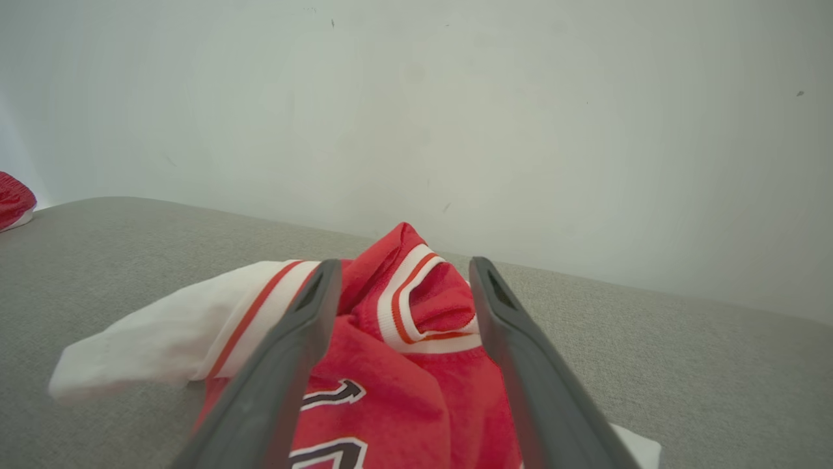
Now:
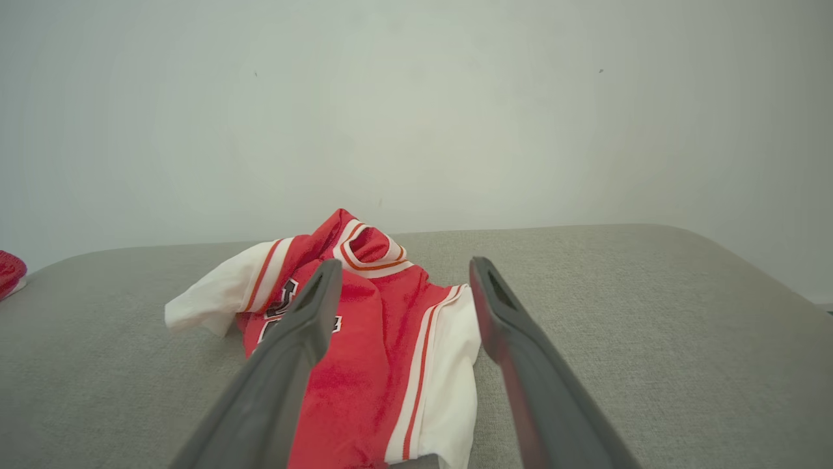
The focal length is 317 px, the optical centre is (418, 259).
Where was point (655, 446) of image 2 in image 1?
out of view
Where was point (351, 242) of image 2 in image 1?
[412, 291]
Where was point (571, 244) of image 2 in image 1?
[735, 344]
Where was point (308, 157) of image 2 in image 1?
[374, 135]
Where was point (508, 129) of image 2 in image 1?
[645, 147]
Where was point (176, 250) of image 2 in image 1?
[195, 217]
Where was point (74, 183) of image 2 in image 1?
[124, 117]
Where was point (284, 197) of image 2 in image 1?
[336, 177]
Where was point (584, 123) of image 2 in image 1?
[757, 160]
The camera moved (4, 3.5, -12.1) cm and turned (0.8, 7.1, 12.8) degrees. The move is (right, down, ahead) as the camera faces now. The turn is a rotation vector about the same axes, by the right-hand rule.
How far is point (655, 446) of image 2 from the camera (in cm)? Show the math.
In image 1: out of view, so can't triangulate
Depth ≈ 17.4 cm
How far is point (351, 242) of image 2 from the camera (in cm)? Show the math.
In image 1: (412, 291)
Lens distortion: small
Corrected for the turn = (412, 291) rotated by (-0.8, -7.1, -12.8) degrees = (381, 301)
Disparity in y = 301 - 242 = 59 px
Pixels from centre = 301 - 259 = 42 px
Depth = (focal length * move down - pixels from centre * move ahead) / disparity = (317 * 3.5 - 42 * (-12.1)) / 59 = (1109.5 - (-508.2)) / 59 = 1617.7 / 59 = 27.4 cm
